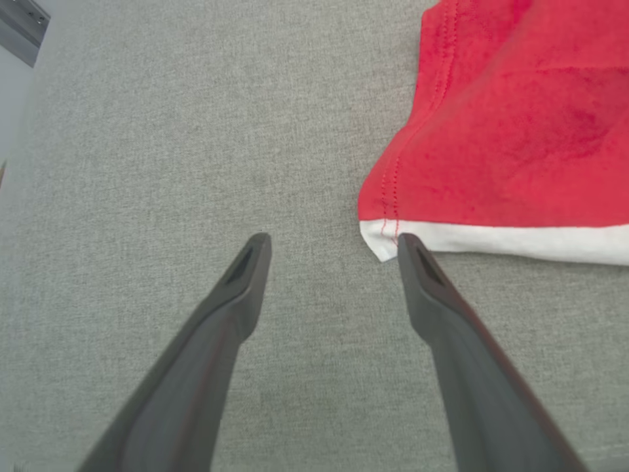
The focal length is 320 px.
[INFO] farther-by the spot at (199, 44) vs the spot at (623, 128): 0.073 m.
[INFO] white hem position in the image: (374, 239)
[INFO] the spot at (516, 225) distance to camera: 0.132 m.
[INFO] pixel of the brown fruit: Can't see any brown fruit.
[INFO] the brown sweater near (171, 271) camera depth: No brown sweater visible.
